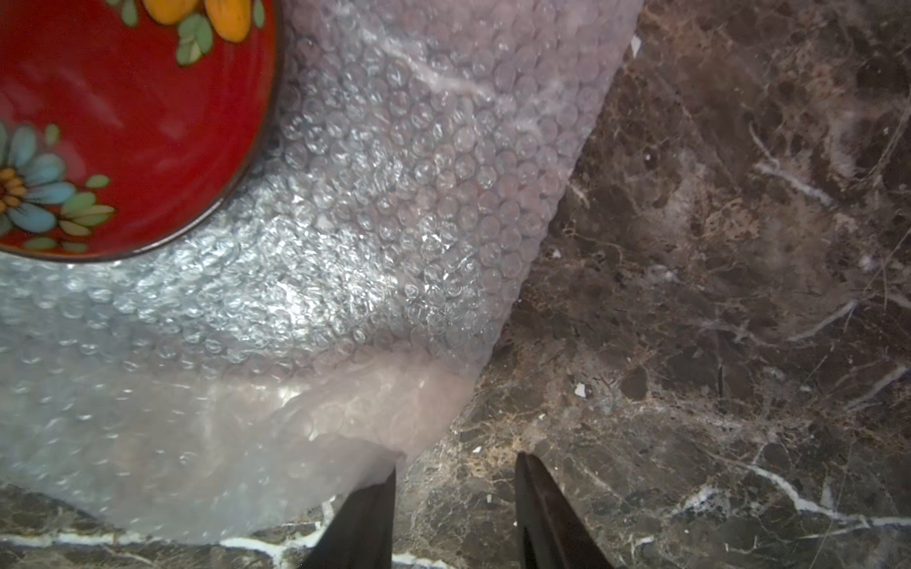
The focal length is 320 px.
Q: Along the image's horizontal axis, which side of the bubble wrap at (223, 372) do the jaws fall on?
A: right
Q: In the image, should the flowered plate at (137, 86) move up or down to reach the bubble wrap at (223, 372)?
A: down
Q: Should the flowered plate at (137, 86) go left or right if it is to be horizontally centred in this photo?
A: right
